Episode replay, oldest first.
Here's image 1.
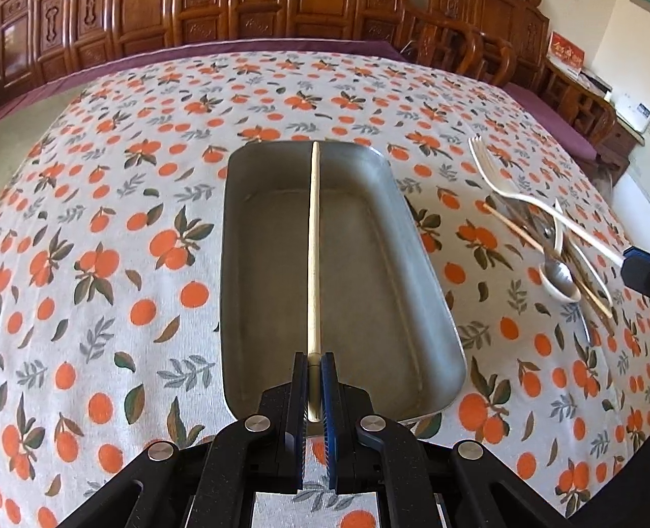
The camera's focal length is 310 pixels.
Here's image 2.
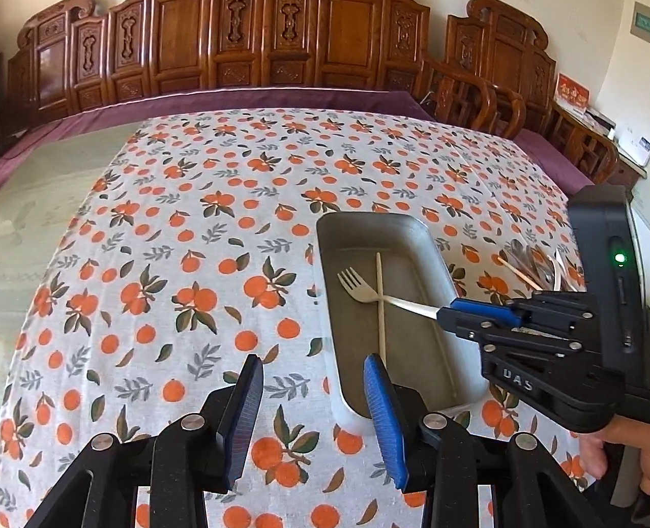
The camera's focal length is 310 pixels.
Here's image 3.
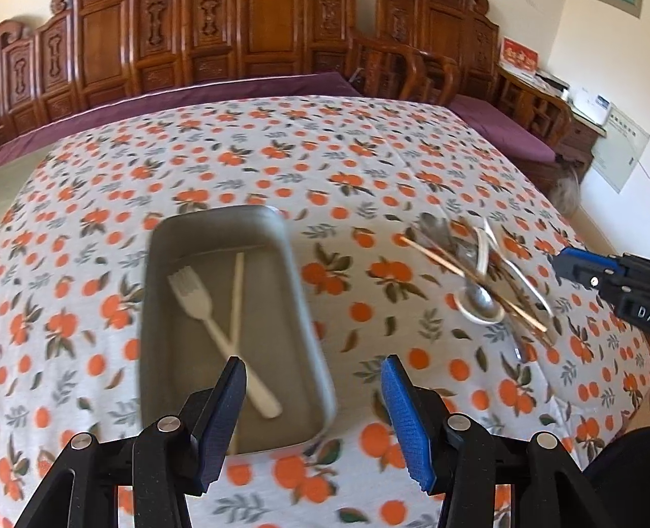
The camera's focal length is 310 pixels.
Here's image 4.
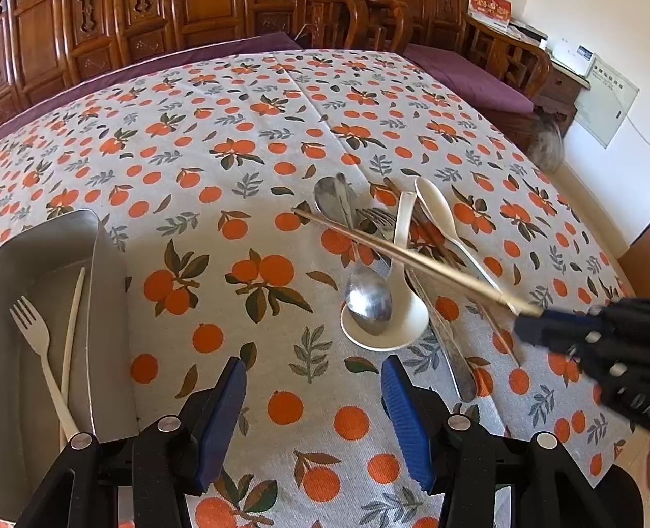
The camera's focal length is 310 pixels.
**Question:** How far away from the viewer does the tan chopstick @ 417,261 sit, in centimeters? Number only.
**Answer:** 22.6

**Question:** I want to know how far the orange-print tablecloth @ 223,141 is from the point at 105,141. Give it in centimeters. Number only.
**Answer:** 17.7

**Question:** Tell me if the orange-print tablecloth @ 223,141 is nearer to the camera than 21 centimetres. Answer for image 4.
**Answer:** no

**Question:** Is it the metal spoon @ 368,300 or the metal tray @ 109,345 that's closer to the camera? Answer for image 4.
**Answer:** metal tray

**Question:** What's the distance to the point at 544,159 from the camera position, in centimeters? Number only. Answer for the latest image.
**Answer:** 131.6

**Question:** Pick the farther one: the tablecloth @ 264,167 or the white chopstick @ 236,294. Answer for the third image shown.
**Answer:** tablecloth

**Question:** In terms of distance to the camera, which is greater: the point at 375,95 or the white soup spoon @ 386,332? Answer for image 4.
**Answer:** point at 375,95

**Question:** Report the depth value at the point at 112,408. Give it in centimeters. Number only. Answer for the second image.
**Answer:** 20.3

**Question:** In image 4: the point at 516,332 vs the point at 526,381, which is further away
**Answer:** point at 526,381

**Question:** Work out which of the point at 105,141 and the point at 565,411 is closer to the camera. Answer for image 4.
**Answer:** point at 565,411

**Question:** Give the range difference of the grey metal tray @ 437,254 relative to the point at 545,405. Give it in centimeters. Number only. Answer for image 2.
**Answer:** 18.8

